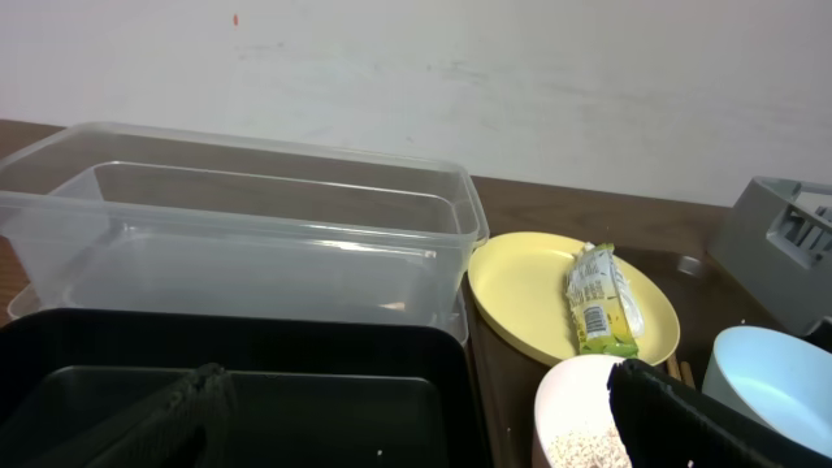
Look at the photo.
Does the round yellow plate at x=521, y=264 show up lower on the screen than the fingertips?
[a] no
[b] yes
[a]
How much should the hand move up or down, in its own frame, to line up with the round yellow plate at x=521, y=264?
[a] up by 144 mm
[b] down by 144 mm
[b]
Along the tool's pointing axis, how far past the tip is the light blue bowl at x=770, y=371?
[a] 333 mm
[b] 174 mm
[b]
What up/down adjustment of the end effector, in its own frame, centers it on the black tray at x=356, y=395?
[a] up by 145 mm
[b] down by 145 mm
[b]
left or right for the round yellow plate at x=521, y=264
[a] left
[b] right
[b]
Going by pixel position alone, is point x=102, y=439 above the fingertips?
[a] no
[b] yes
[a]
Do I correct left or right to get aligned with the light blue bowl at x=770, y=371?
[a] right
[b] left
[a]
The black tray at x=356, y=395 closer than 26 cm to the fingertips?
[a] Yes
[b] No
[a]
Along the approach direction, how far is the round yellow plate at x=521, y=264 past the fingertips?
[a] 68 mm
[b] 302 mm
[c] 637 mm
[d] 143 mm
[b]
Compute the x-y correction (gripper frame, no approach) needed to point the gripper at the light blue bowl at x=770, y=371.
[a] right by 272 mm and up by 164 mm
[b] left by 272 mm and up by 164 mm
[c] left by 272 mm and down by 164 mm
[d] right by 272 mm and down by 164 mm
[d]
